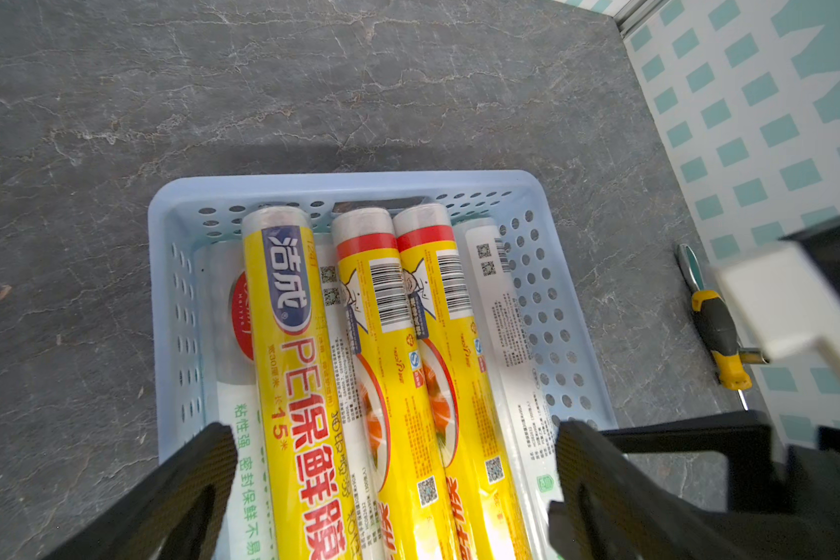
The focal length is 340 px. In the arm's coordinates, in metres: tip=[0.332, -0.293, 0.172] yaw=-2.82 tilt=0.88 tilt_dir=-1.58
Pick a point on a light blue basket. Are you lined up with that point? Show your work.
Light blue basket: pixel (197, 207)
Going straight down, the gripper lands at: (330, 419)
Error right in the picture: about -0.074 m
Error up in the picture: about 0.095 m
Picture right, in the arm's axes = (cos(yaw), sin(yaw)) = (cos(-2.82), sin(-2.82)) = (-0.949, -0.316)
Picture up, in the arm's axes = (-sin(yaw), cos(yaw)) = (0.316, -0.949)
Move = error right * picture right + error up * picture up = -0.074 * (-0.949, -0.316) + 0.095 * (0.316, -0.949) = (0.100, -0.067) m
Target = tip + move = (0.332, -0.293) + (0.100, -0.067) = (0.432, -0.360) m
Distance to move = sqrt(0.100^2 + (-0.067)^2) = 0.120 m
Lined up (within 0.02 m)? 0.120 >= 0.02, so no
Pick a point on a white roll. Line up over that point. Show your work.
White roll: pixel (424, 216)
Going straight down, the gripper lands at: (330, 419)
Error right in the picture: about 0.054 m
Error up in the picture: about 0.112 m
Picture right, in the arm's axes = (cos(yaw), sin(yaw)) = (cos(-2.82), sin(-2.82)) = (-0.949, -0.316)
Picture up, in the arm's axes = (-sin(yaw), cos(yaw)) = (0.316, -0.949)
Move = error right * picture right + error up * picture up = 0.054 * (-0.949, -0.316) + 0.112 * (0.316, -0.949) = (-0.016, -0.123) m
Target = tip + move = (0.332, -0.293) + (-0.016, -0.123) = (0.316, -0.416) m
Distance to move = sqrt((-0.016)^2 + (-0.123)^2) = 0.124 m
Lined up before moving (within 0.02 m)? 0.124 >= 0.02, so no
